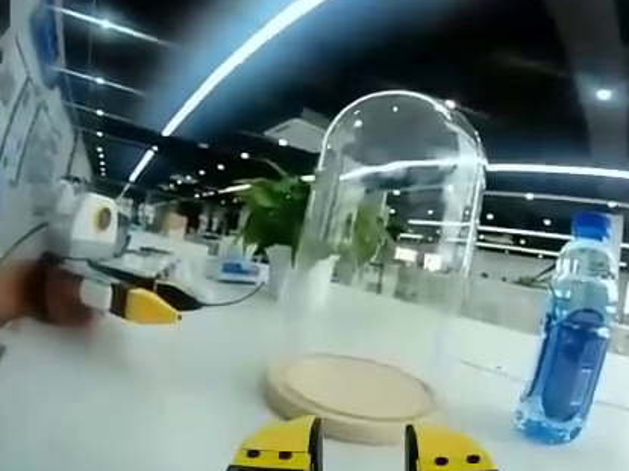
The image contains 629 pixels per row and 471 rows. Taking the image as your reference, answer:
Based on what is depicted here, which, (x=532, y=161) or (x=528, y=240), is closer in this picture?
(x=532, y=161)

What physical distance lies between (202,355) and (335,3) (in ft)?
9.252

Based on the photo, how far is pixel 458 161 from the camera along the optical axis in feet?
0.728

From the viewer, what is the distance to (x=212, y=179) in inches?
204.67

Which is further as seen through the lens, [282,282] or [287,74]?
[287,74]

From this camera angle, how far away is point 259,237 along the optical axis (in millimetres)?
707

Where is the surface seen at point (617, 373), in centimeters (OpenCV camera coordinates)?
(61.2, 27.3, 38.6)

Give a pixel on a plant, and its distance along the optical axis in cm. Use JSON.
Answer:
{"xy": [276, 205], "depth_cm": 65.7}

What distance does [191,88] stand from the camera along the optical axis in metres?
3.634

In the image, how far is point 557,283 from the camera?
21.4 centimetres

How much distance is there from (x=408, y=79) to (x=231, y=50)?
186.9 cm

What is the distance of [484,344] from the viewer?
60.3 cm

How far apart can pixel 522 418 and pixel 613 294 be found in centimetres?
14.0

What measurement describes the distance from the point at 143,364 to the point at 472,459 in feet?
0.885

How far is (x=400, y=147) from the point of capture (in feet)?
0.758

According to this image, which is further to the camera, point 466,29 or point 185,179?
point 185,179

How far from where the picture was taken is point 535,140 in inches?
117.84

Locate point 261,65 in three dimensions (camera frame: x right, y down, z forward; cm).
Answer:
(-65.1, -189.4, 320.0)

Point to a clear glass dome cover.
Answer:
[390, 243]

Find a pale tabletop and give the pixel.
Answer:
(109, 455)

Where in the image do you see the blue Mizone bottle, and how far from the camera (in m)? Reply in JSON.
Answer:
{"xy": [569, 333], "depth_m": 0.189}
